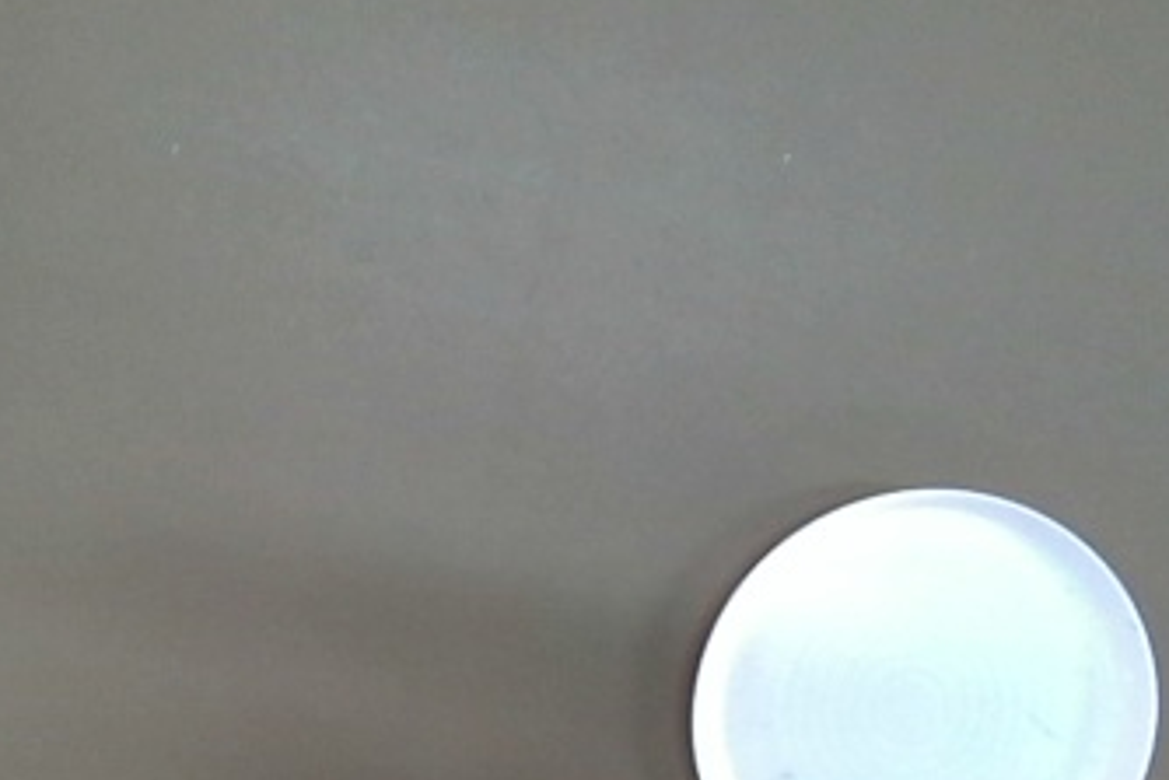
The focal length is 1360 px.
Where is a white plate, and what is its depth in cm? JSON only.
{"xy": [925, 711], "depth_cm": 55.7}
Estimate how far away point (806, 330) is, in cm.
53.9
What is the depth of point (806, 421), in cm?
54.5
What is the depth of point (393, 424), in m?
0.551
